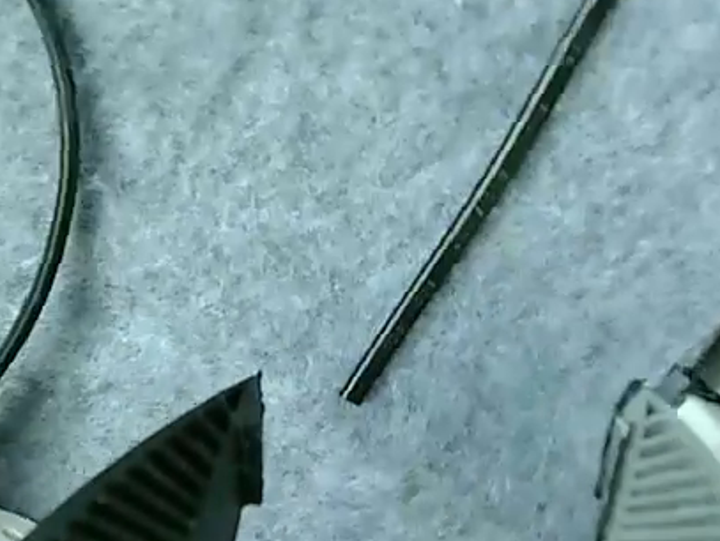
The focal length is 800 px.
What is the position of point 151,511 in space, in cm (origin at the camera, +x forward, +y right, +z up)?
(9.6, -2.6, -3.0)

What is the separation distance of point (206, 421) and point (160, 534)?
0.02 metres

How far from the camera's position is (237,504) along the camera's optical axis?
116 millimetres

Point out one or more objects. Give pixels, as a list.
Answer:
- curved cord (68,133)
- carpet (275,133)
- black cord (354,386)

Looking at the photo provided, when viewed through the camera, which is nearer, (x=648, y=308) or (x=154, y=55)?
(x=154, y=55)

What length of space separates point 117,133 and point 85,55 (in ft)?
0.05

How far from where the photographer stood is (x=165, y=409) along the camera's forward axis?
0.18 metres

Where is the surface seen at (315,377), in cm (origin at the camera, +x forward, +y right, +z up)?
(17.7, -1.0, -2.4)

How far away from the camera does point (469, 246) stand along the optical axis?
16.9cm

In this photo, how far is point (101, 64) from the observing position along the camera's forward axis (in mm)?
144

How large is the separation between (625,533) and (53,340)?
0.395 feet

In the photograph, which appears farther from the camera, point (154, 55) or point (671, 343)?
point (671, 343)

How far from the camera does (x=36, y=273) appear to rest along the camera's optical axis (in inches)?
6.21

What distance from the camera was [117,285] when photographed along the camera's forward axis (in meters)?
0.16

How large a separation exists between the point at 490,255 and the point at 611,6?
0.171 ft

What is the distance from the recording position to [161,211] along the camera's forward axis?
6.15 inches

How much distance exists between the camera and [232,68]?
0.15m

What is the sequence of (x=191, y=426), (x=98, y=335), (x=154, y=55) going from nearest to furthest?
(x=191, y=426)
(x=154, y=55)
(x=98, y=335)
